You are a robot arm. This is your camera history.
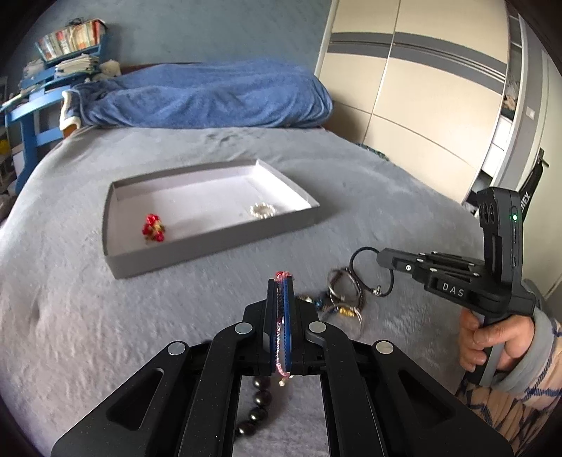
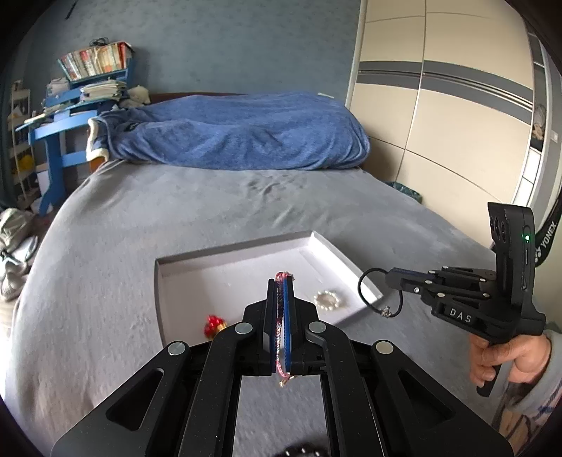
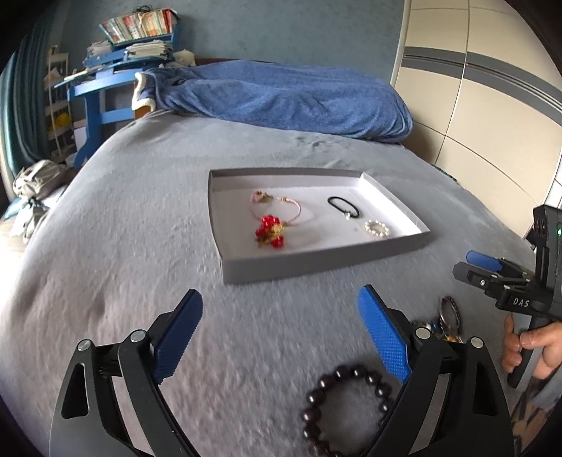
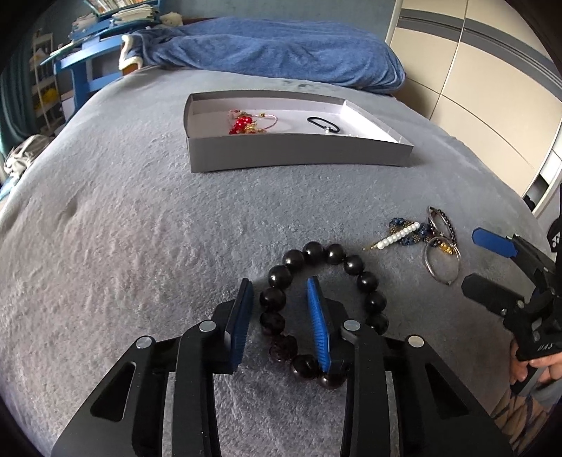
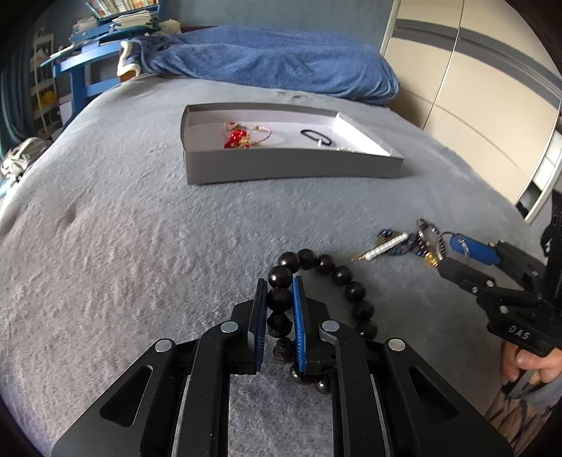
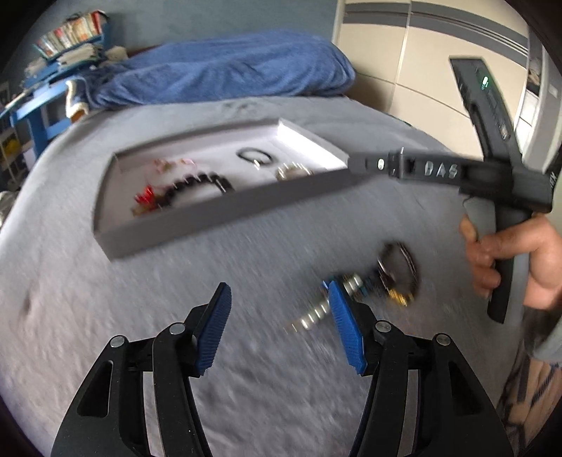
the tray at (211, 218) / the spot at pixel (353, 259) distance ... 129 millimeters.
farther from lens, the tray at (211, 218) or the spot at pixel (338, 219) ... The spot at pixel (338, 219).
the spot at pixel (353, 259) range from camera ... 181 millimeters.
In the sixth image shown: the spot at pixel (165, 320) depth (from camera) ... 125 millimeters.
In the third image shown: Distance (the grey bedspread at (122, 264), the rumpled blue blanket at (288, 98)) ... 928 millimeters.
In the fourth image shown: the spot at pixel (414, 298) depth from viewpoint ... 129 millimeters.
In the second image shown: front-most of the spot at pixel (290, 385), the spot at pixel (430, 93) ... The spot at pixel (290, 385).
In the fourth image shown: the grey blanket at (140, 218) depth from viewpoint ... 140 millimeters.
